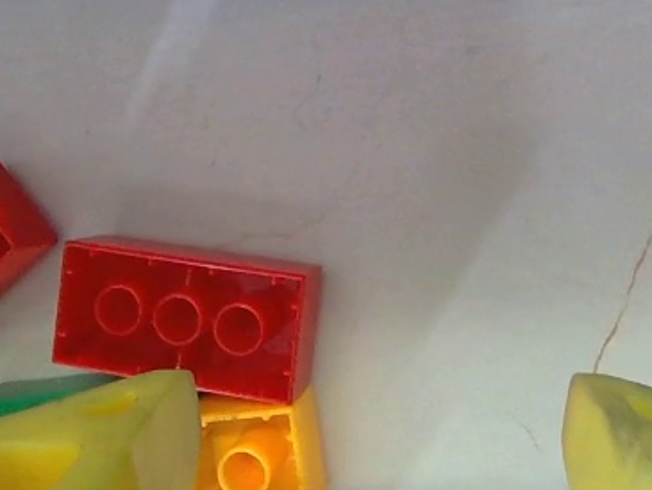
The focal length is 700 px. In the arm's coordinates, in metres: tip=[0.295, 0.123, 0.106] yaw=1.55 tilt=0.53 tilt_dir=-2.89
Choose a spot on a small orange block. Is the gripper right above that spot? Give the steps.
Small orange block: pixel (256, 469)
Going straight down, the gripper lands at: (434, 298)
Gap right in the picture: about -0.043 m
Gap up in the picture: about -0.042 m
Picture right, in the arm's axes = (cos(yaw), sin(yaw)) = (cos(1.55), sin(1.55)) = (0.021, 1.000)
Picture up, in the arm's axes = (-sin(yaw), cos(yaw)) = (-1.000, 0.021)
Move = gap right * picture right + gap up * picture up = -0.043 * (0.021, 1.000) + (-0.042) * (-1.000, 0.021) = (0.041, -0.044) m
Goal = tip + move = (0.295, 0.123) + (0.041, -0.044) = (0.336, 0.079) m
Distance to move = sqrt(0.041^2 + (-0.044)^2) = 0.060 m
Lined up (within 0.02 m)? 0.060 >= 0.02, so no
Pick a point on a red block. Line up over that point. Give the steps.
Red block: pixel (184, 317)
Going straight down, the gripper lands at: (434, 298)
Gap right in the picture: about -0.061 m
Gap up in the picture: about -0.004 m
Picture right, in the arm's axes = (cos(yaw), sin(yaw)) = (cos(1.55), sin(1.55)) = (0.021, 1.000)
Picture up, in the arm's axes = (-sin(yaw), cos(yaw)) = (-1.000, 0.021)
Move = gap right * picture right + gap up * picture up = -0.061 * (0.021, 1.000) + (-0.004) * (-1.000, 0.021) = (0.003, -0.061) m
Goal = tip + move = (0.295, 0.123) + (0.003, -0.061) = (0.298, 0.062) m
Distance to move = sqrt(0.003^2 + (-0.061)^2) = 0.061 m
Already lined up (within 0.02 m)? 0.061 >= 0.02, so no
